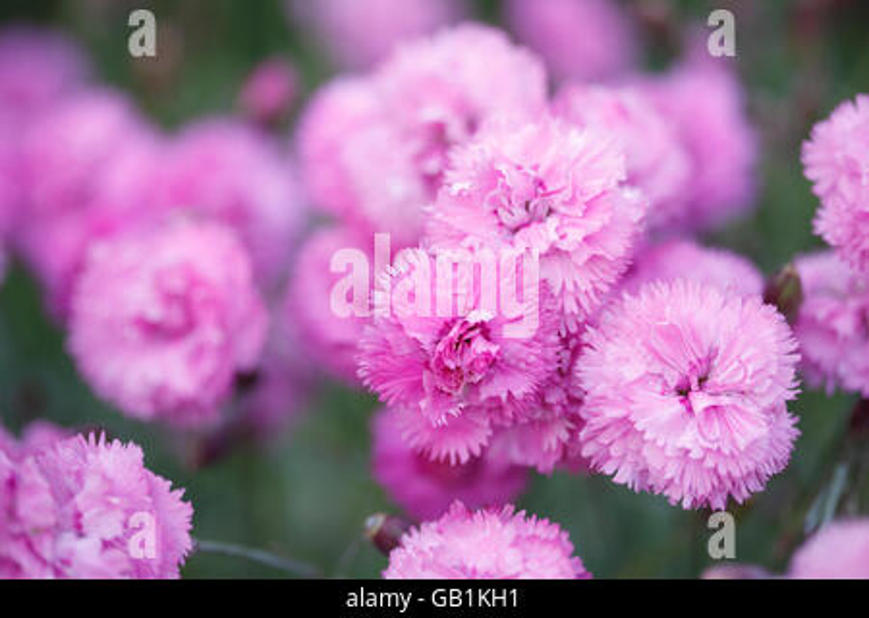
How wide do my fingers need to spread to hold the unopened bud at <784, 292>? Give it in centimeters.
0.8 cm.

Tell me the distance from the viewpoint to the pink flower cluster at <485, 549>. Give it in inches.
11.5 in.

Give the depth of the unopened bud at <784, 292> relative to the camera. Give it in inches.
12.5 in.

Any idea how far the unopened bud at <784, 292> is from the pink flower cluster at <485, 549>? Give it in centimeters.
8.4 cm.

